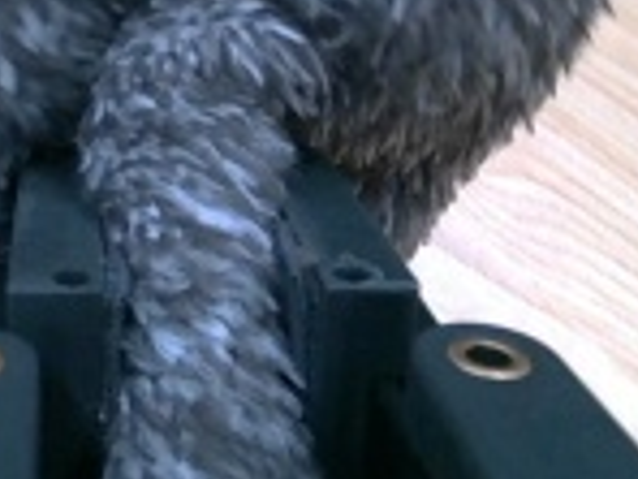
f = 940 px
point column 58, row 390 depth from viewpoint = 74 millimeters.
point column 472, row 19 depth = 90 millimeters.
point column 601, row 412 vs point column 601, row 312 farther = Point column 601, row 312.
